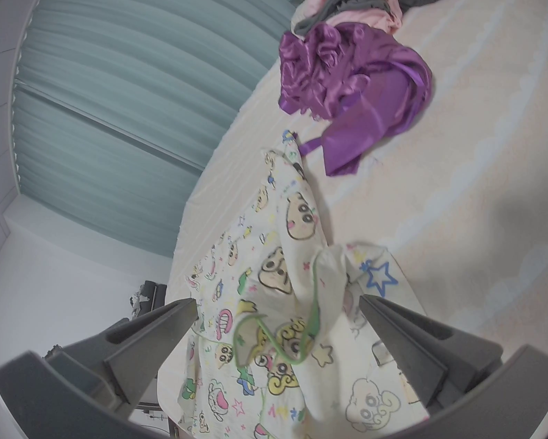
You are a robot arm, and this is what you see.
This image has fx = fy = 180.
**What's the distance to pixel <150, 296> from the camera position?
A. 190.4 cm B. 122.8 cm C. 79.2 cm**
A

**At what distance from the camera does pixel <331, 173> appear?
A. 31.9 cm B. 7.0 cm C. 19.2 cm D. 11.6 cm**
C

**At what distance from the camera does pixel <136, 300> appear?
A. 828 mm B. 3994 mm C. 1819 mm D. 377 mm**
C

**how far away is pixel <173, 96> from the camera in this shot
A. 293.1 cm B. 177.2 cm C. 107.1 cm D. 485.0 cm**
C

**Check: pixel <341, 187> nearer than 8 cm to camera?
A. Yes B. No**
B

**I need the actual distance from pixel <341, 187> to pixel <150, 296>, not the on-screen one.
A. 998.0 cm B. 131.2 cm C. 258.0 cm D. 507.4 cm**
C

